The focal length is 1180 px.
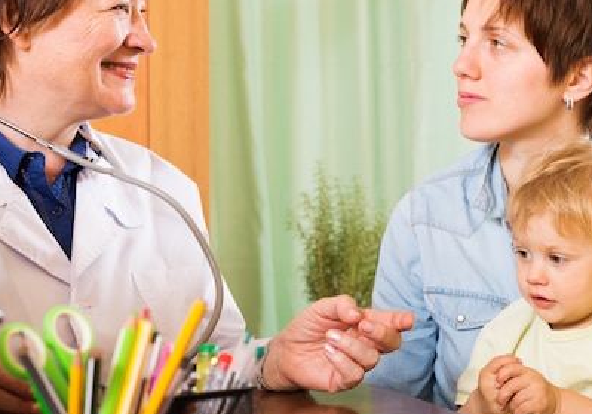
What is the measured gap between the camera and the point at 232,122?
378 centimetres

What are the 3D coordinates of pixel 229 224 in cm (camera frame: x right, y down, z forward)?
(-21, 6, 379)

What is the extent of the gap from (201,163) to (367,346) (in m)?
1.98

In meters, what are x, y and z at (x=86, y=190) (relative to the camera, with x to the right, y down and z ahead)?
(-0.30, -0.02, 1.71)

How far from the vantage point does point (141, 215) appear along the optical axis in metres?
1.77

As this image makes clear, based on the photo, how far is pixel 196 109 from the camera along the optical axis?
3260mm

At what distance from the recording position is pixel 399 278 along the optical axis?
1797 mm

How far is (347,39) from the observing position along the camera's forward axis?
12.2 feet

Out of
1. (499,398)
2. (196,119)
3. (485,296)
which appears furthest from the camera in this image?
(196,119)

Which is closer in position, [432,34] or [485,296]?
[485,296]

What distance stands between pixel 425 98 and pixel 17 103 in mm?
2093

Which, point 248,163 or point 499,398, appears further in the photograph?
point 248,163

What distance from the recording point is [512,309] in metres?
1.66

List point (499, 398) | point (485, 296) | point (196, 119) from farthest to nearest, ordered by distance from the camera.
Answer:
point (196, 119)
point (485, 296)
point (499, 398)

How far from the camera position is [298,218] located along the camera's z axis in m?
3.73

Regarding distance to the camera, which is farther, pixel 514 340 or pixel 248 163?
pixel 248 163

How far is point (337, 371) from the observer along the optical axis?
135cm

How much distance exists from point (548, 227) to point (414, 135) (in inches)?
84.2

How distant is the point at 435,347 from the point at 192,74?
1643 millimetres

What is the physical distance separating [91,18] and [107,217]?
29 centimetres

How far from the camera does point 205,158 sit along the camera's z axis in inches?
130

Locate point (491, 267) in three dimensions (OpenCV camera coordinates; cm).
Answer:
(29, 9, 174)

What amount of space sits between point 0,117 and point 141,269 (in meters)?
0.30
